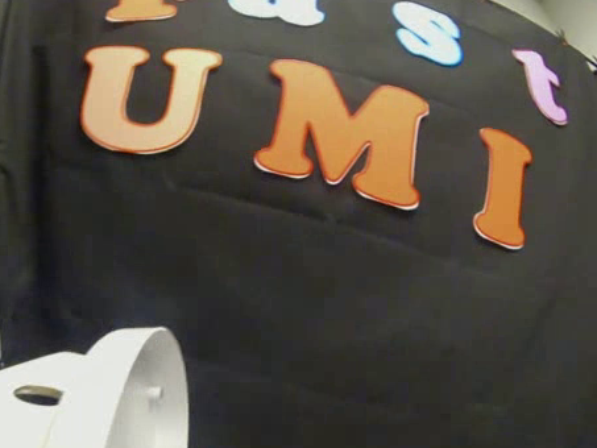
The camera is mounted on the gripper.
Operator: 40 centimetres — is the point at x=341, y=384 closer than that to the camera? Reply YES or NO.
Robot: NO.
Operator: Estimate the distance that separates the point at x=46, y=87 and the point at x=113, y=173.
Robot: Approximately 41.4 centimetres.
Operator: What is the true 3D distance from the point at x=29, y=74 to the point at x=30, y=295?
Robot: Approximately 79.3 centimetres.
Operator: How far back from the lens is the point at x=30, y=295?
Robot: Approximately 98.9 centimetres.
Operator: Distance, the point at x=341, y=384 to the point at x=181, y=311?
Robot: Approximately 45.2 centimetres.
